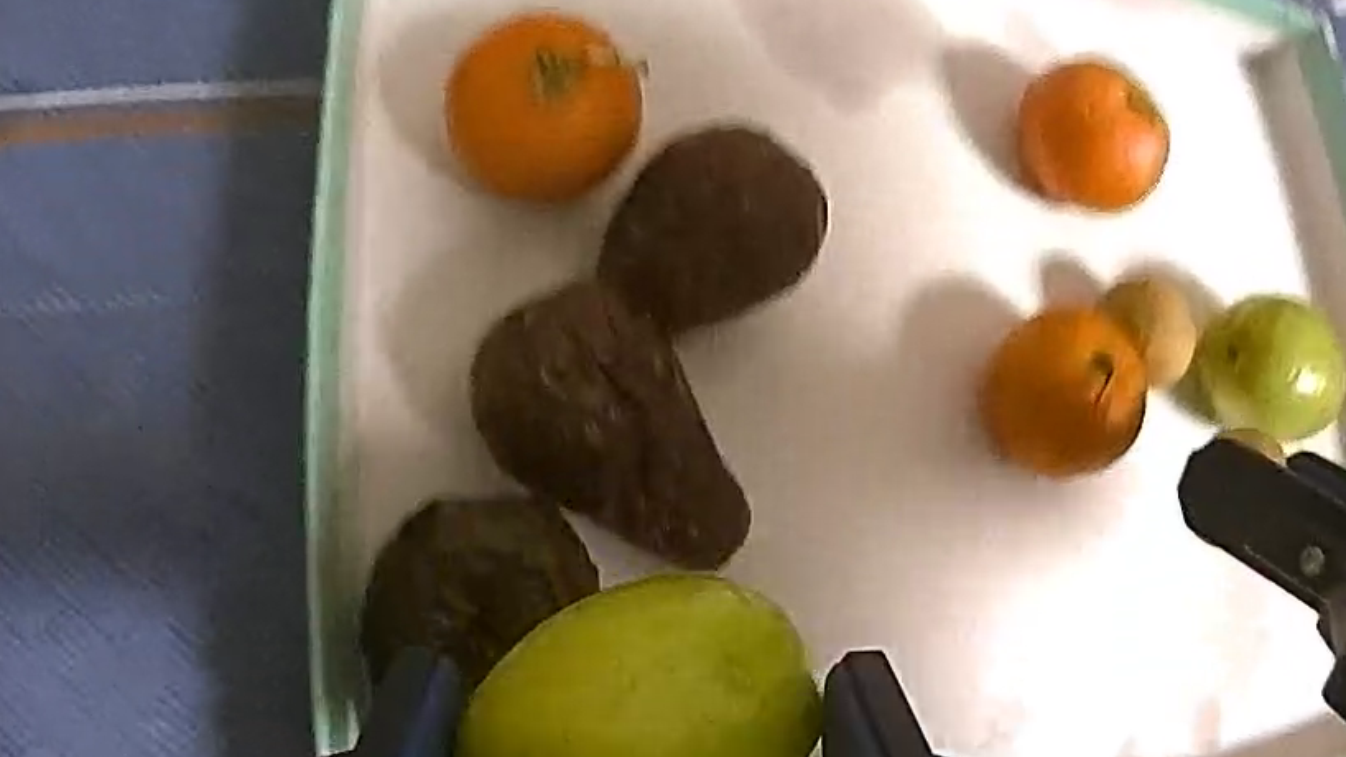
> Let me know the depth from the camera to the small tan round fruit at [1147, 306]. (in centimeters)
About 20.7cm from the camera.
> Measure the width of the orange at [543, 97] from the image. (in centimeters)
That'd be about 3.4cm.
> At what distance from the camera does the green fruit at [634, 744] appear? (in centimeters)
Around 10.1cm.
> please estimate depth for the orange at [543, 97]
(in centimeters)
Roughly 16.4cm from the viewpoint.
